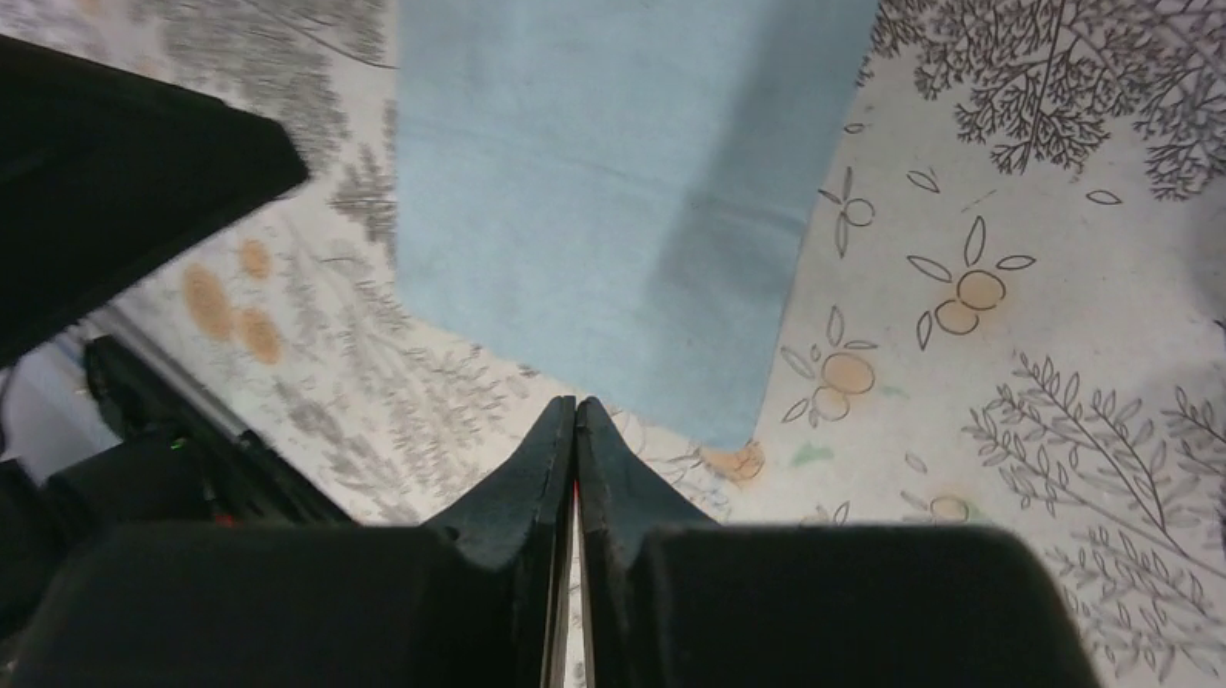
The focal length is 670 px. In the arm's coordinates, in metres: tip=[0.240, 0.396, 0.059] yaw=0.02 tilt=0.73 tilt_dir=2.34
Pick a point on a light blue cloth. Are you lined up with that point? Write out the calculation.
Light blue cloth: pixel (624, 94)
Spot straight below the gripper: (676, 331)
Error right in the picture ≈ -0.018 m
Error up in the picture ≈ 0.065 m
Picture right, in the arm's axes = (cos(yaw), sin(yaw)) = (cos(0.02), sin(0.02)) = (1.000, 0.020)
Picture up, in the arm's axes = (-sin(yaw), cos(yaw)) = (-0.020, 1.000)
Move = error right × picture right + error up × picture up = -0.018 × (1.000, 0.020) + 0.065 × (-0.020, 1.000) = (-0.019, 0.065) m
Target = tip + move = (0.240, 0.396) + (-0.019, 0.065) = (0.221, 0.461) m
Distance to move = √((-0.019)² + 0.065²) = 0.068 m
Lined up (within 0.02 m)? 0.068 ≥ 0.02, so no
